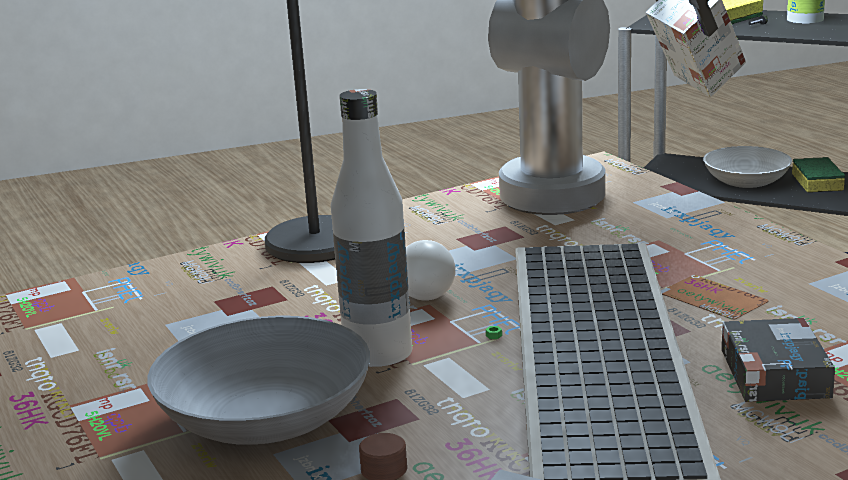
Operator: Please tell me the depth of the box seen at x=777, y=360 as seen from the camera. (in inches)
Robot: The depth is 38.6 inches.
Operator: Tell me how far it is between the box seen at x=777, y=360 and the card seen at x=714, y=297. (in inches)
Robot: Just about 7.1 inches.
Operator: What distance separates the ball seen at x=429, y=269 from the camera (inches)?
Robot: The ball seen at x=429, y=269 sits about 45.4 inches away.
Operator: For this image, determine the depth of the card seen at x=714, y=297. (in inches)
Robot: 45.4 inches from the camera.
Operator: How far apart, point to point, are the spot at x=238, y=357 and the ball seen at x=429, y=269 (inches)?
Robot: ~8.0 inches
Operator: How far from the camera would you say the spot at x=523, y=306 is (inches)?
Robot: Somewhere near 44.4 inches.
